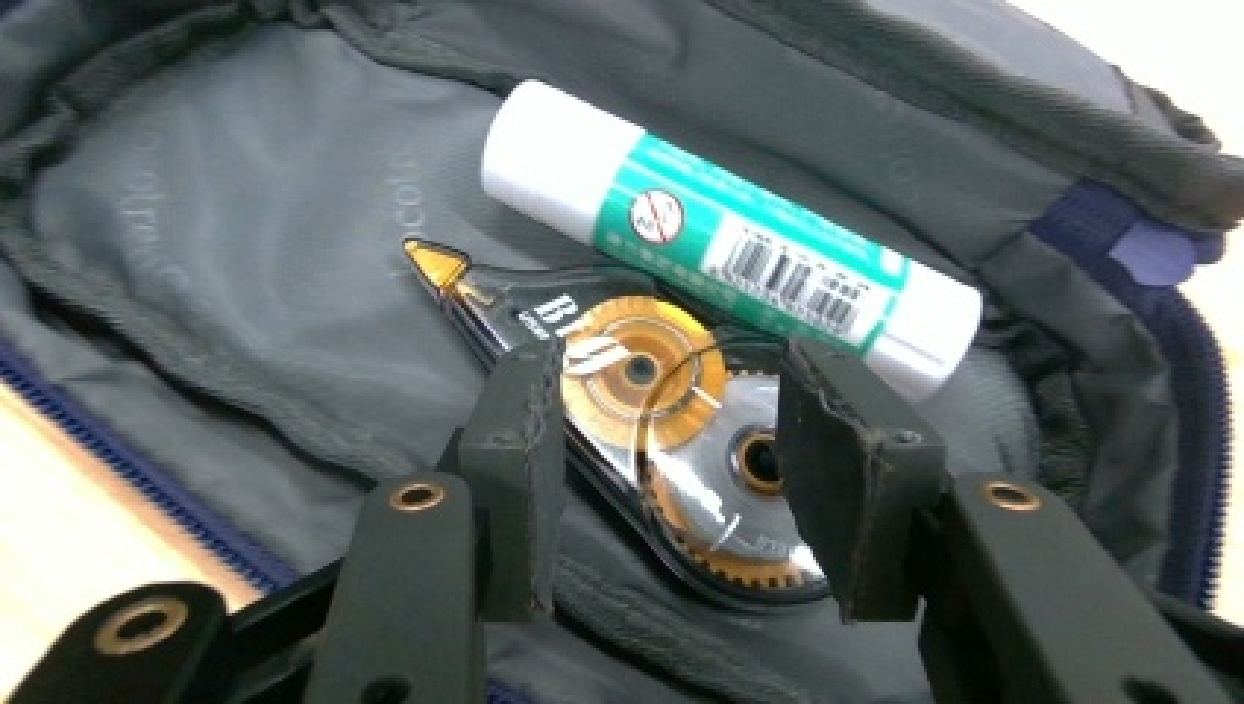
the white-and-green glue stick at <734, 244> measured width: 0.9 inches
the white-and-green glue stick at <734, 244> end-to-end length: 3.8 inches
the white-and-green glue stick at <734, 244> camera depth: 4.5 inches
